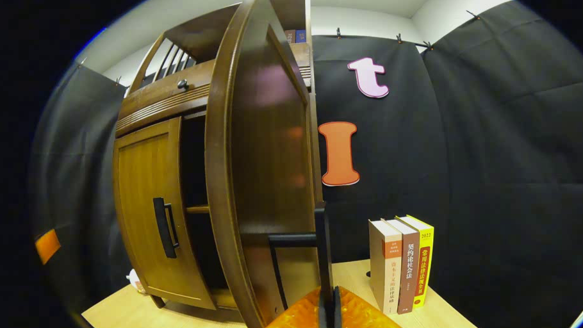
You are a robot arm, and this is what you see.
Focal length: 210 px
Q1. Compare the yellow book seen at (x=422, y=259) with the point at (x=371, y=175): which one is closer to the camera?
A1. the yellow book seen at (x=422, y=259)

